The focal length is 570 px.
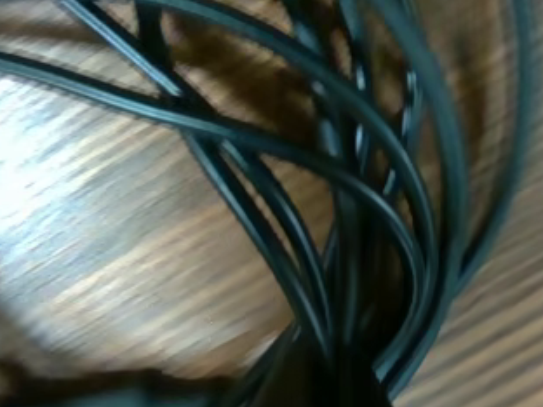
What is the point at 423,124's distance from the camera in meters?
0.093

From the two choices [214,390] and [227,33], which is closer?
[227,33]

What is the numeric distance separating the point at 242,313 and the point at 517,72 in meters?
0.064

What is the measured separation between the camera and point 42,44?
0.088m

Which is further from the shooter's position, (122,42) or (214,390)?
(214,390)

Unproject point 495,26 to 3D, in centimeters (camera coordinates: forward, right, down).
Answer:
(8.8, 3.7, -2.9)

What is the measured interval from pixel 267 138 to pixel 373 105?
0.69 inches

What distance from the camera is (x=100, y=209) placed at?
0.318ft

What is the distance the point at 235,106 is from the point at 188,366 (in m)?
0.049

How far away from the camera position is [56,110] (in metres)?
0.091

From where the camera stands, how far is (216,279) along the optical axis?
0.102 meters

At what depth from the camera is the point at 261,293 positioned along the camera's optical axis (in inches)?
4.06

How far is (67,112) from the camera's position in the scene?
3.60 inches

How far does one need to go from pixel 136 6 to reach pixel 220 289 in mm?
49

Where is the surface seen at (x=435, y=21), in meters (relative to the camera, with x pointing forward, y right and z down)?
(0.088, 0.027, -0.029)

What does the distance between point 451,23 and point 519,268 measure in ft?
0.156

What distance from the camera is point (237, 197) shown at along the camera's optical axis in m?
0.094

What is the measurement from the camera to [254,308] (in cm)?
10.4

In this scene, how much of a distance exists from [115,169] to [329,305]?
0.043m

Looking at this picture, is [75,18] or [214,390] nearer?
[75,18]

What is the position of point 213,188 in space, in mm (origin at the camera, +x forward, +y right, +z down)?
(96, -10, -3)
